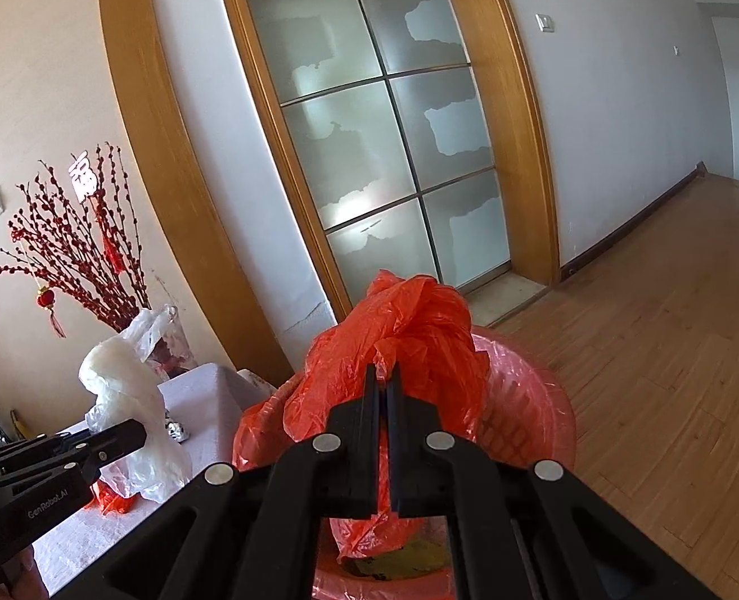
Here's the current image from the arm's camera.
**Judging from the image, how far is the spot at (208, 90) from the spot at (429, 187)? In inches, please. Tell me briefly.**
It comes to 38 inches.

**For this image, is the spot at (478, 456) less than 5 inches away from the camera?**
yes

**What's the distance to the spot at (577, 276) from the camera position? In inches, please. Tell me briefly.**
I'd estimate 58 inches.

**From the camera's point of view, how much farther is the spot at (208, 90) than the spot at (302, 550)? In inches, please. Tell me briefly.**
Roughly 27 inches farther from the camera.

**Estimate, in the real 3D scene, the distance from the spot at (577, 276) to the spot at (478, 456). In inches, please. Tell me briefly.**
They're about 68 inches apart.

